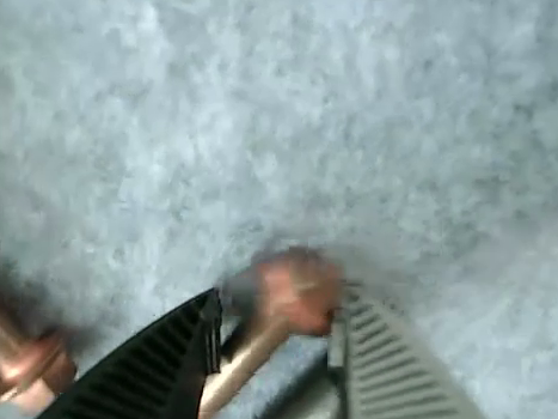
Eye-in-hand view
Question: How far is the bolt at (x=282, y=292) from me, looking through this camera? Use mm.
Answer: Estimated at 112 mm.

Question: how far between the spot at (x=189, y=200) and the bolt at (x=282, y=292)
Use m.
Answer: Looks like 0.027 m.

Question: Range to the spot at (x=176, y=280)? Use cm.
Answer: Estimated at 11.9 cm.

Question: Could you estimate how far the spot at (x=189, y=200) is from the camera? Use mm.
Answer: Depth: 112 mm.

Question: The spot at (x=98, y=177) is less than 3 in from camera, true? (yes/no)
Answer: No

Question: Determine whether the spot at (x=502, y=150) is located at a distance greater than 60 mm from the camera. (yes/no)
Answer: Yes

